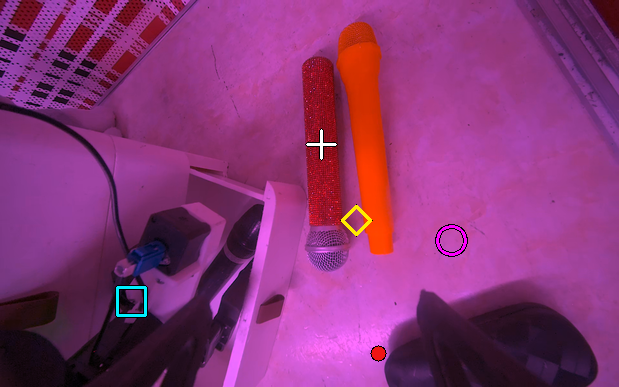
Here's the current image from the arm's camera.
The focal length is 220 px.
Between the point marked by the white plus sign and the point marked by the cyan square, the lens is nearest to the point marked by the cyan square.
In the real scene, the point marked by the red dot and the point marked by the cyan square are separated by 24.9 cm, point to point.
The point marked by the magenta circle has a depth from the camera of 22.5 cm.
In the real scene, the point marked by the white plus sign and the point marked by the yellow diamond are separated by 9.6 cm, point to point.
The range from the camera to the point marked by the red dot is 24.7 cm.
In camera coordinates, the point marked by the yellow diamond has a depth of 26.6 cm.
